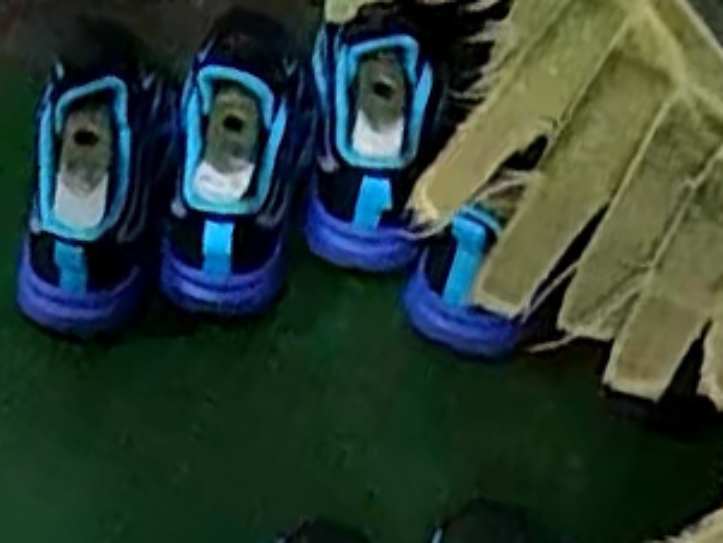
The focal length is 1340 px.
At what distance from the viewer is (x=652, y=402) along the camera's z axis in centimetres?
74.8

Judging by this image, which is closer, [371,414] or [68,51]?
[371,414]

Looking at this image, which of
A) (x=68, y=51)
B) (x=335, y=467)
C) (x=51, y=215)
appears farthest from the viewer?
(x=68, y=51)

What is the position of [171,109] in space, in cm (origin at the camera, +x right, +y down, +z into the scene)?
(-12.1, -10.4, 85.2)

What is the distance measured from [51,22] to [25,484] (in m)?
0.311

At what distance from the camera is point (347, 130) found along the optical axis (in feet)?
2.653

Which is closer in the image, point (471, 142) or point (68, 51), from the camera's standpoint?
point (471, 142)

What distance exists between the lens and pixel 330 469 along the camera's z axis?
78.4 centimetres

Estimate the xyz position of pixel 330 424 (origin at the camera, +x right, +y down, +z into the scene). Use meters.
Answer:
(-0.019, 0.087, 0.789)

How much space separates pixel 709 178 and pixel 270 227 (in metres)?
0.242

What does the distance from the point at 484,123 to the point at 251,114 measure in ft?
0.426

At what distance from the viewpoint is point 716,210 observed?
663 millimetres

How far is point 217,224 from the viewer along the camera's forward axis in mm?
727

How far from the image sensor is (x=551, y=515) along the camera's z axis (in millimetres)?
734

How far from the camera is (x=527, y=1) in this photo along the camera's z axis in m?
0.730

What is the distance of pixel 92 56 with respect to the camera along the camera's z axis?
0.888m

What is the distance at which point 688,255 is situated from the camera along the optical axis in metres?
0.693

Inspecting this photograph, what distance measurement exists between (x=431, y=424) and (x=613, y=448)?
100mm

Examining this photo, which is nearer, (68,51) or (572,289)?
(572,289)

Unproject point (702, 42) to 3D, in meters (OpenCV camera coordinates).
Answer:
(0.154, -0.106, 0.646)

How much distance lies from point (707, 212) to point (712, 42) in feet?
0.267

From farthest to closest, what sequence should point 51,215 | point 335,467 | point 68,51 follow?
point 68,51, point 335,467, point 51,215

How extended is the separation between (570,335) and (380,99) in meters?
0.170
